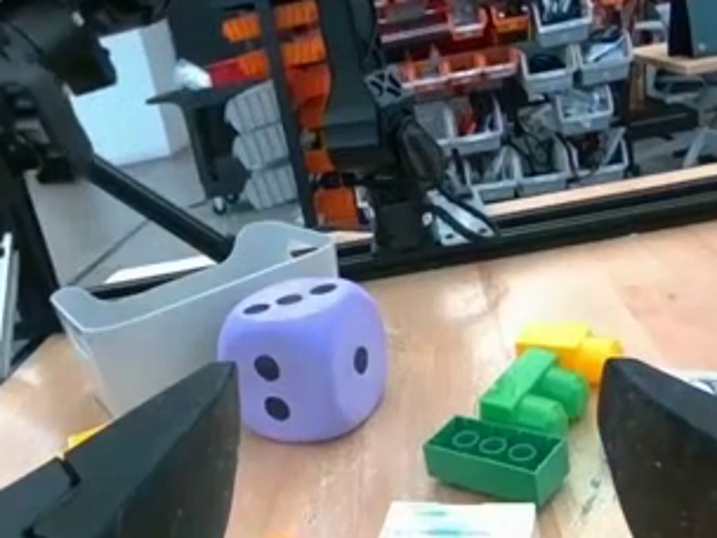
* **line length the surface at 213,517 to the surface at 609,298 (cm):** 52.1
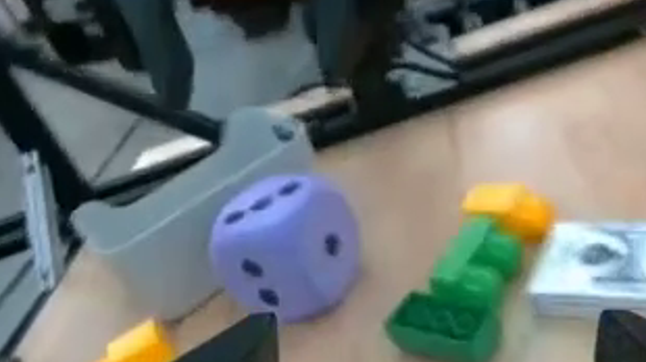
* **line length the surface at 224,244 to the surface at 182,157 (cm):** 38.8
